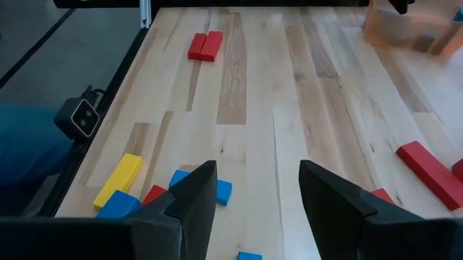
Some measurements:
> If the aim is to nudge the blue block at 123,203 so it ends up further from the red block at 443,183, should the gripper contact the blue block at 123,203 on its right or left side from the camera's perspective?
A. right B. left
A. right
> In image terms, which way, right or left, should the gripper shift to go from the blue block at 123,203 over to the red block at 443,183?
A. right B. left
A. right
